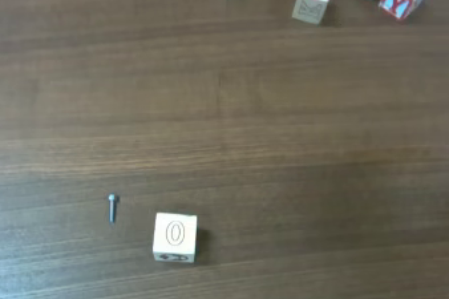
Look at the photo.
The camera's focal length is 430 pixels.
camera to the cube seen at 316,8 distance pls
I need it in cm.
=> 41.9
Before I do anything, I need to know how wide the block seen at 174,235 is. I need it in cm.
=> 3.0
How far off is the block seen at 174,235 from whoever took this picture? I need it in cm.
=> 31.6
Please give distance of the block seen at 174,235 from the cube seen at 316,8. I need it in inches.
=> 10.7
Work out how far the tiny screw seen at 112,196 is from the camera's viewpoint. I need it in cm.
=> 34.9
